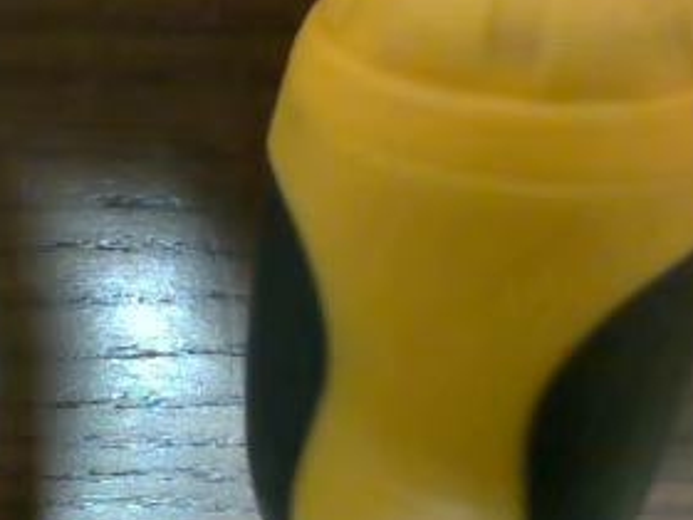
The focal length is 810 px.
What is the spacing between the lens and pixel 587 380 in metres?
0.059

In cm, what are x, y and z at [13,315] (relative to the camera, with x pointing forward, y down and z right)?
(7.2, 0.5, -3.1)

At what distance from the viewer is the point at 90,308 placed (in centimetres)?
7.2

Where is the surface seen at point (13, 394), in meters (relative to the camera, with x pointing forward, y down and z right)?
(0.076, 0.013, -0.033)

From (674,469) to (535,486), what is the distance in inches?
1.34

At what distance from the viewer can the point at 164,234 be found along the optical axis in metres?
0.069

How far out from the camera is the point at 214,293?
0.073 meters

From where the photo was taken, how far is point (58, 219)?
2.66 inches

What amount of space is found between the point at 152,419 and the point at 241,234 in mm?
23

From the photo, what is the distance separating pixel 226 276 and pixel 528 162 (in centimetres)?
3.0

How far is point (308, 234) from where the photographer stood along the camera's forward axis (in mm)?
58

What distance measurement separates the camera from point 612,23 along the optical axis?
5.5 centimetres

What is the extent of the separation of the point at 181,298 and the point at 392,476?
1.01 inches

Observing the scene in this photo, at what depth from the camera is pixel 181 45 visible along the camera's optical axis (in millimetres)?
62

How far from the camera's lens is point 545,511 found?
63 mm

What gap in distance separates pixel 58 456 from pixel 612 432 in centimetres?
5.4

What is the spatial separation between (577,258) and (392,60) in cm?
1.8

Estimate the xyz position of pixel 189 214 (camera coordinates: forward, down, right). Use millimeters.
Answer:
(69, -4, -14)
